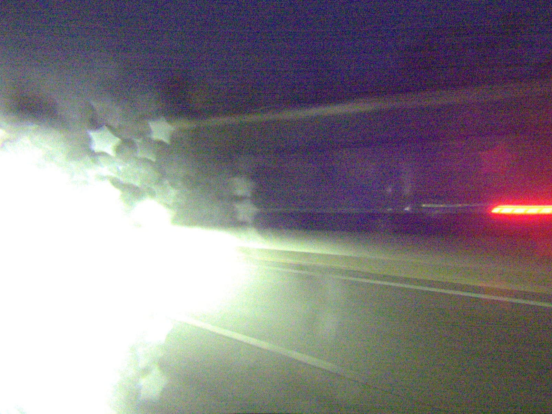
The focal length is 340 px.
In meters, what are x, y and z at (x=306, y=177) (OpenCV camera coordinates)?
(2.52, -2.42, 28.68)

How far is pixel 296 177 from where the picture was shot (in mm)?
29284

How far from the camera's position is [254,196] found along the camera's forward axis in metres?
32.5

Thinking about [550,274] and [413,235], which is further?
[413,235]

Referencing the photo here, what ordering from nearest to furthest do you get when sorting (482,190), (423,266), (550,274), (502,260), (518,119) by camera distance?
(550,274), (502,260), (423,266), (518,119), (482,190)

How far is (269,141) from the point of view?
74.7 feet

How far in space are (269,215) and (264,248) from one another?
9.64 feet

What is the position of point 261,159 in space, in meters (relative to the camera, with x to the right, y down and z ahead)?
(-1.36, -4.23, 31.64)

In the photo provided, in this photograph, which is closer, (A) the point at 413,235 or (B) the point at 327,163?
(A) the point at 413,235

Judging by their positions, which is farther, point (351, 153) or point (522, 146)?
point (351, 153)

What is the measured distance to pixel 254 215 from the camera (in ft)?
43.9

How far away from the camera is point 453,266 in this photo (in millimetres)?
7146

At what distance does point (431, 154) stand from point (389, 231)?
1613cm

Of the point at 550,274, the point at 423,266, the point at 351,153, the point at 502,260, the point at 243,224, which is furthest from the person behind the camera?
the point at 351,153

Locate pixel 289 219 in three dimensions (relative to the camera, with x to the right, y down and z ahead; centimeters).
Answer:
(48, 44, 1229)

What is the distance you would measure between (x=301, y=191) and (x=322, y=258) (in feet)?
66.8

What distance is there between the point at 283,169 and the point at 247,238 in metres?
19.8

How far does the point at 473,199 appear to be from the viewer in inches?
834

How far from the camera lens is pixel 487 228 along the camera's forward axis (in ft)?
25.8

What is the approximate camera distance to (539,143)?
62.5 ft

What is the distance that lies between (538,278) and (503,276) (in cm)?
51

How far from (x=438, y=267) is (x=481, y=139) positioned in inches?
663

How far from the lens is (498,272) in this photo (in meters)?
6.66
